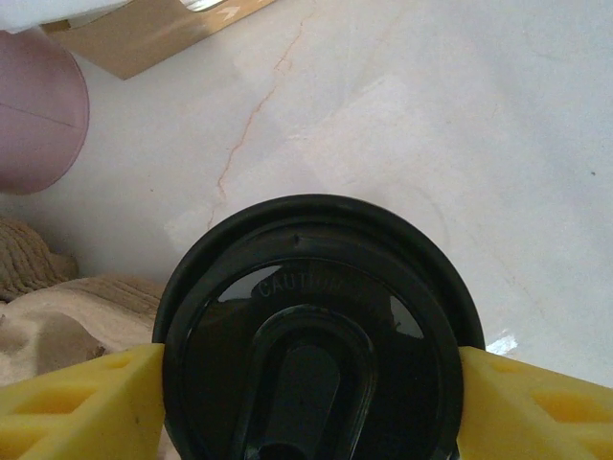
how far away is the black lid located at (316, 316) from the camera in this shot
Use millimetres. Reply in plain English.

Relative to the camera, the black lid located at (316, 316) sits at a depth of 82 millimetres.

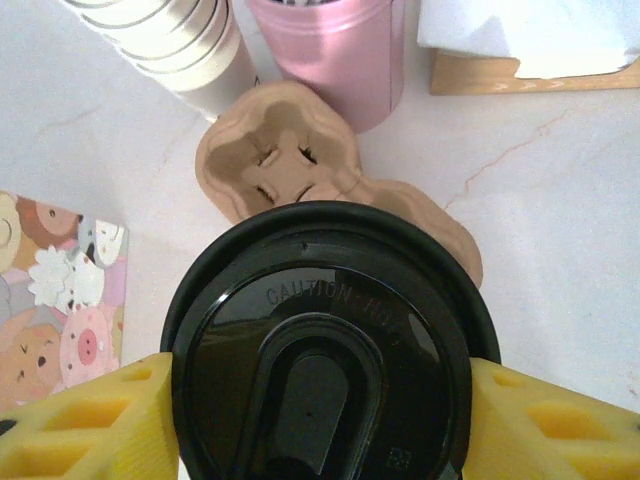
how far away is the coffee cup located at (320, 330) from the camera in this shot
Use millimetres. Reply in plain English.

Relative to the camera, the coffee cup located at (320, 330) sits at a depth of 83 millimetres.

